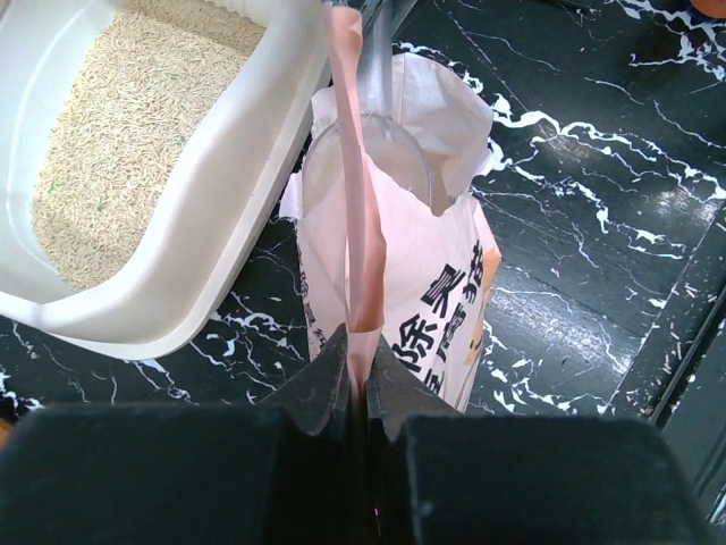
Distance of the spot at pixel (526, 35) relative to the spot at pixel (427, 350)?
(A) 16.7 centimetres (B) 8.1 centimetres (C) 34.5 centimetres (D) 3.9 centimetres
C
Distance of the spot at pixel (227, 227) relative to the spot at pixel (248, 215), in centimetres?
1.8 centimetres.
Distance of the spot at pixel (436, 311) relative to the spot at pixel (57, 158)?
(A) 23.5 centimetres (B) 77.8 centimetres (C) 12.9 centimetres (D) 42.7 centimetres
D
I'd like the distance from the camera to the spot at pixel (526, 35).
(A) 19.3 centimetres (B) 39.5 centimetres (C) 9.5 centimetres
B
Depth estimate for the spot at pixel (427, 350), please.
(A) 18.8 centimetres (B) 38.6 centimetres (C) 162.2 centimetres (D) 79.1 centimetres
A
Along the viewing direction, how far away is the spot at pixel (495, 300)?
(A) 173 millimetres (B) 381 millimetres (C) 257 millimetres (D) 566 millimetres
B
